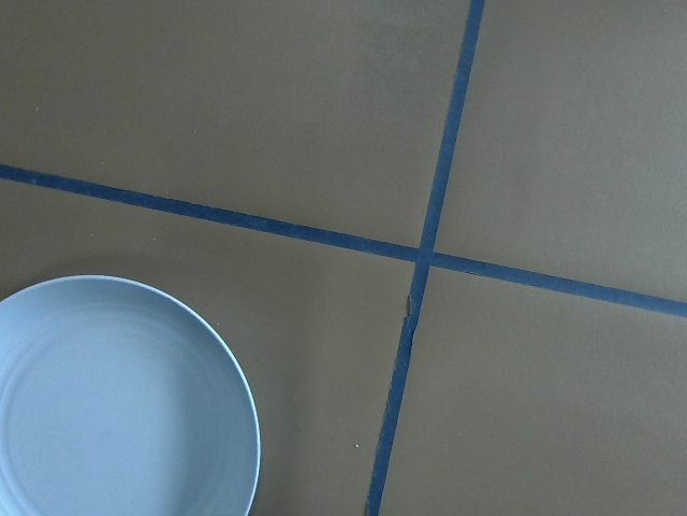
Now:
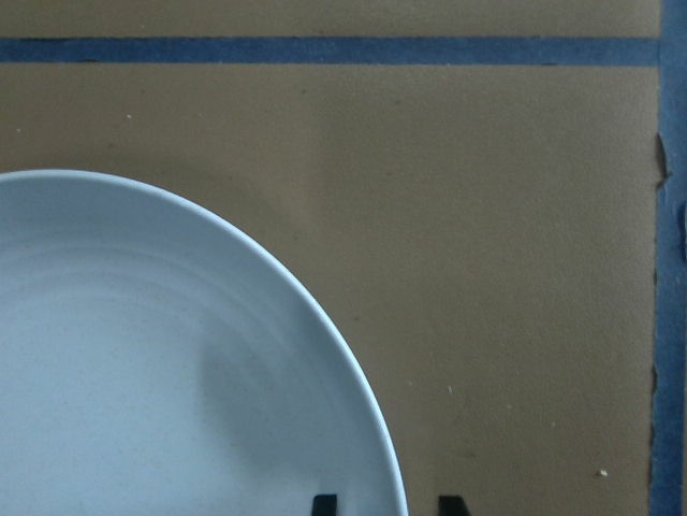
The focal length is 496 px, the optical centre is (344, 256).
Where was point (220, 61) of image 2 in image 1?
[206, 219]
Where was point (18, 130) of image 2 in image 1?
[92, 235]
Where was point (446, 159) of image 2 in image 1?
[310, 290]
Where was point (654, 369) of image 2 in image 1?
[387, 402]
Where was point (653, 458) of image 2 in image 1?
[379, 442]
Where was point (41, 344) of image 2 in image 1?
[95, 351]
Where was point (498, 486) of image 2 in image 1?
[309, 446]
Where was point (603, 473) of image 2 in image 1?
[357, 446]
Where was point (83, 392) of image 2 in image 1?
[114, 377]
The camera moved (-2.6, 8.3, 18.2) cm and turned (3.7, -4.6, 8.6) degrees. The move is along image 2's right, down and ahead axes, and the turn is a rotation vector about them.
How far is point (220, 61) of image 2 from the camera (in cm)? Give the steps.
In image 1: (206, 219)
Lens distortion: small
With the camera's turn undone = (206, 219) rotated by (-3.7, 4.6, -8.6) degrees = (247, 269)
Shift in y = 269 - 61 = 208 px
Pixels from centre = 269 - 256 = 13 px
Depth = (focal length × move down - pixels from centre × move ahead) / shift = (496 × 8.3 - 13 × 18.2) / 208 = (4116.8 - 236.6) / 208 = 3880.2 / 208 = 18.7 cm
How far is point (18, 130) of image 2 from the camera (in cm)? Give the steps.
In image 1: (92, 235)
Lens distortion: small
With the camera's turn undone = (92, 235) rotated by (-3.7, 4.6, -8.6) degrees = (142, 301)
Shift in y = 301 - 130 = 171 px
Pixels from centre = 301 - 256 = 45 px
Depth = (focal length × move down - pixels from centre × move ahead) / shift = (496 × 8.3 - 45 × 18.2) / 171 = (4116.8 - 819) / 171 = 3297.8 / 171 = 19.3 cm
